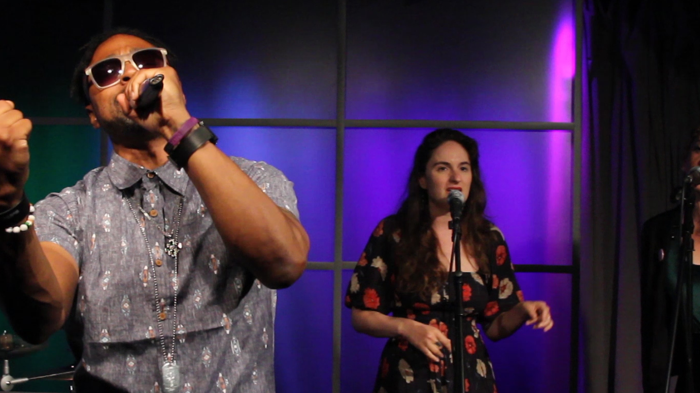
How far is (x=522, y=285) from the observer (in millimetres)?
4887

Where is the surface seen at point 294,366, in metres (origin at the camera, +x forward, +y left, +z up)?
(4.82, 0.34, -1.05)

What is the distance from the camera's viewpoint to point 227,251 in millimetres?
1417

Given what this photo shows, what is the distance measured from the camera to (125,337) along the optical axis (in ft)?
4.52

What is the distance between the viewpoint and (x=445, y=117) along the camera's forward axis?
497 cm

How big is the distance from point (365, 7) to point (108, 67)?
356 centimetres

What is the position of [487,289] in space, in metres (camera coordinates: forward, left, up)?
(3.34, -0.58, -0.39)

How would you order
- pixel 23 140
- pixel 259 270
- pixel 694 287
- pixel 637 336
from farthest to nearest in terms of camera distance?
pixel 637 336 → pixel 694 287 → pixel 259 270 → pixel 23 140

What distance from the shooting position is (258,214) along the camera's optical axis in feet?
4.09

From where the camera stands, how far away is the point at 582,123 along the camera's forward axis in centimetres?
486

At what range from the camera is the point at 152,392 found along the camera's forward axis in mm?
1360

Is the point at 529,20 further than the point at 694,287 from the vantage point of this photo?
Yes

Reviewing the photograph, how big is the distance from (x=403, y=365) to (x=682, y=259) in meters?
1.11

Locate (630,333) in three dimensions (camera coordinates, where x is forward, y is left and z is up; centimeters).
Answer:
(432, -151, -74)

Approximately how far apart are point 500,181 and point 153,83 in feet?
12.7

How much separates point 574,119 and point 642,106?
50cm

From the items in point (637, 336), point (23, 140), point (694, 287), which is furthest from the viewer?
point (637, 336)

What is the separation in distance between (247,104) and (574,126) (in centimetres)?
203

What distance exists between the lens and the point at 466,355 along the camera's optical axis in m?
3.17

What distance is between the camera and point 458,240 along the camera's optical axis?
2901mm

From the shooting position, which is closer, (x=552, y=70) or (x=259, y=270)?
(x=259, y=270)

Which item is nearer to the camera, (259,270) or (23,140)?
(23,140)

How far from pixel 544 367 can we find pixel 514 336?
0.85 feet
